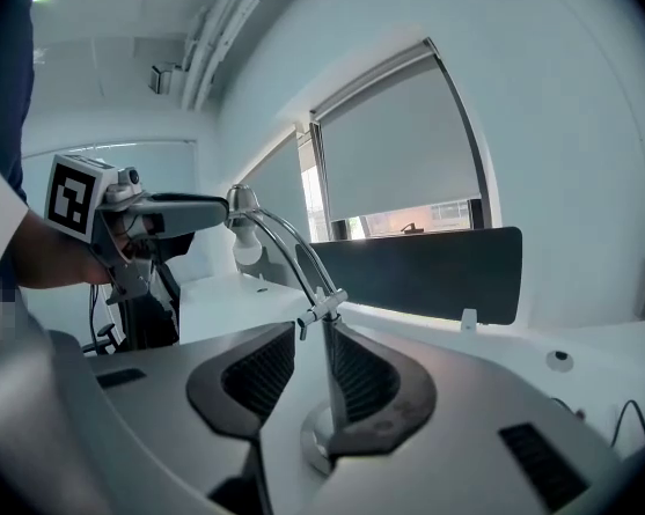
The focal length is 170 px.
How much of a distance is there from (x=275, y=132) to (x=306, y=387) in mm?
1328

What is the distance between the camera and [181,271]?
1595mm

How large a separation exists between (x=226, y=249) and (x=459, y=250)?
2135mm

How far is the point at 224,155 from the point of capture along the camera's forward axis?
158.2 centimetres

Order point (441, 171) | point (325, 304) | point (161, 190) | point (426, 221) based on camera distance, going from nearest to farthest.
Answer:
point (325, 304) < point (441, 171) < point (426, 221) < point (161, 190)

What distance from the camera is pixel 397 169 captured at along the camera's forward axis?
0.665 meters

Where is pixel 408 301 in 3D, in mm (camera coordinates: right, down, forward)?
(259, 137, 499)

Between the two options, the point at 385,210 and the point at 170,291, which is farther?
the point at 170,291

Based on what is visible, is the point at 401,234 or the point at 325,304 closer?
the point at 325,304

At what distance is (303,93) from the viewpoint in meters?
0.667

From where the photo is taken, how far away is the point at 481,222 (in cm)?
54.5

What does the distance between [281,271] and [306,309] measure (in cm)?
70.2

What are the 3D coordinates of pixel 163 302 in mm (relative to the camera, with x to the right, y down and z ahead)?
(-1259, 391, 1094)

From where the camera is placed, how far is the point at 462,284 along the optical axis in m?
0.372

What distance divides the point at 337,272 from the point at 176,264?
1.857 metres

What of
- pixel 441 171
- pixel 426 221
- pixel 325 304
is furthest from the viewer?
pixel 426 221

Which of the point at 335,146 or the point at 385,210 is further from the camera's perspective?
the point at 335,146

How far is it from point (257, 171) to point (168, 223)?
150.8 cm

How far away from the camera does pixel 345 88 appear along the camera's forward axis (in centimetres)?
65.6

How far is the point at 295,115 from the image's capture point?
84.4 centimetres

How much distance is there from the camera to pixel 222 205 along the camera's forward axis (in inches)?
7.04

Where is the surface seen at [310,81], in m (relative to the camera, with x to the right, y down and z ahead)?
(-0.051, -0.842, 0.600)

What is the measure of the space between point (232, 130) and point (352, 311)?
1.894m
